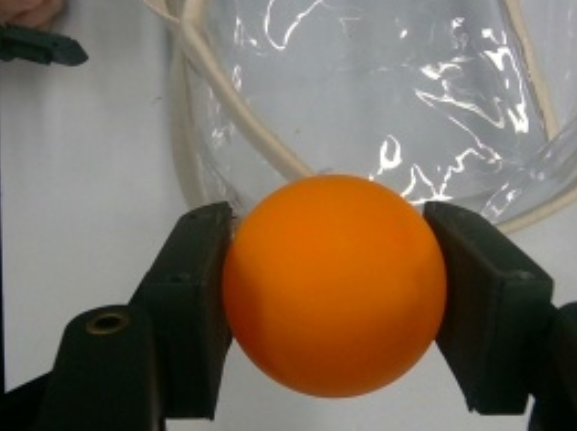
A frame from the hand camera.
How much jaw opening does the orange ball at [334, 299] require, in cm? Answer in JSON.

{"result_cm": 4.3}

